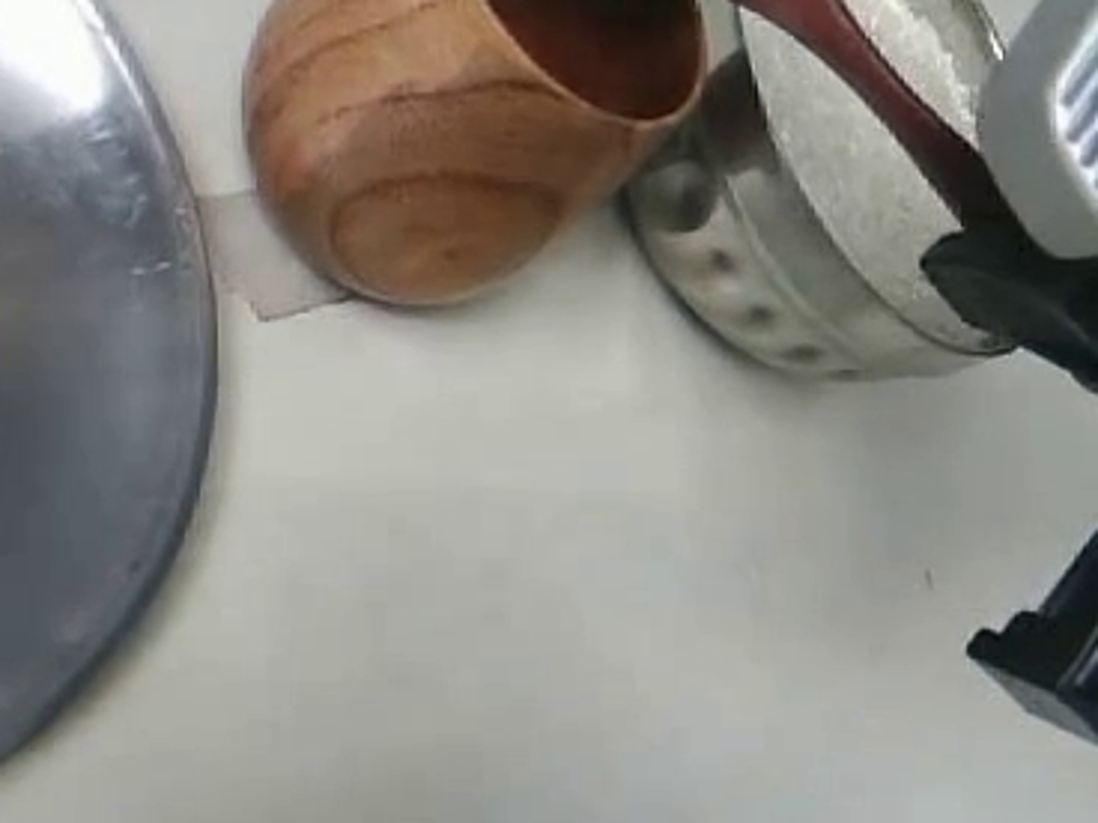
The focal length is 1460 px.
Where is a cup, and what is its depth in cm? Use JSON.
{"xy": [452, 96], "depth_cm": 26.3}
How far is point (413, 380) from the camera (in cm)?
32.8
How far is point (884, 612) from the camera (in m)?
0.425
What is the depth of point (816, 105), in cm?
36.2
